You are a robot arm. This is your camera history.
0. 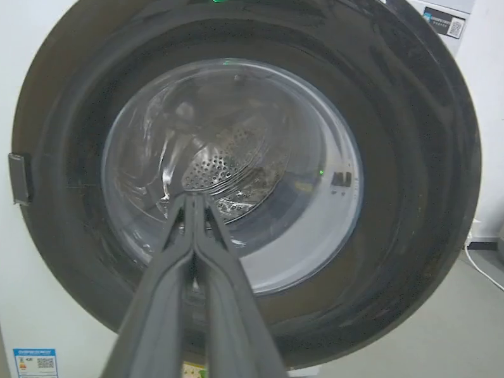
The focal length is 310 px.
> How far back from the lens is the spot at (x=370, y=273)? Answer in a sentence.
The estimated depth of the spot at (x=370, y=273) from the camera is 39.9 cm.
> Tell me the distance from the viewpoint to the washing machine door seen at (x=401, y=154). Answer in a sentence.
From the lens, the washing machine door seen at (x=401, y=154) is about 35.6 cm away.
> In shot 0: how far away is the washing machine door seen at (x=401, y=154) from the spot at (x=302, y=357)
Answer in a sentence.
As the crow flies, the spot at (x=302, y=357) to the washing machine door seen at (x=401, y=154) is 26.9 cm.
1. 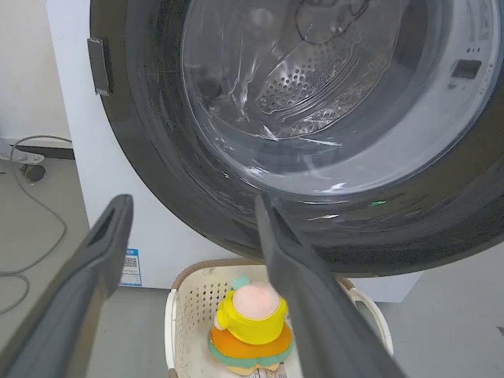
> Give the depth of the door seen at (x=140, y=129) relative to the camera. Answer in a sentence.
In this image, the depth of the door seen at (x=140, y=129) is roughly 37.5 cm.
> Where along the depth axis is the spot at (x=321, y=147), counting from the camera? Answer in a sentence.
The camera sees the spot at (x=321, y=147) at a depth of 47.8 cm.
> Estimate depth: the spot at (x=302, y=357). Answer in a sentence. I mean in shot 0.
The distance between the lens and the spot at (x=302, y=357) is 40.1 cm.
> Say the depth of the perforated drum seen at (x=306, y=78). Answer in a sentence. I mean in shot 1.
The picture puts the perforated drum seen at (x=306, y=78) at a depth of 43.9 cm.
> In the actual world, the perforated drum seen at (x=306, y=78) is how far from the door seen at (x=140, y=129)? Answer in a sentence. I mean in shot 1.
Measured in 3D, the distance from the perforated drum seen at (x=306, y=78) to the door seen at (x=140, y=129) is 23.5 cm.
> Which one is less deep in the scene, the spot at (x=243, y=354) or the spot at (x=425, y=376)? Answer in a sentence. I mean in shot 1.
Looking at the spot at (x=243, y=354) and the spot at (x=425, y=376), what sits nearer the lens is the spot at (x=243, y=354).
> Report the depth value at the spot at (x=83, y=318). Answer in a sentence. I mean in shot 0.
Looking through the camera, the spot at (x=83, y=318) is about 46.9 cm away.
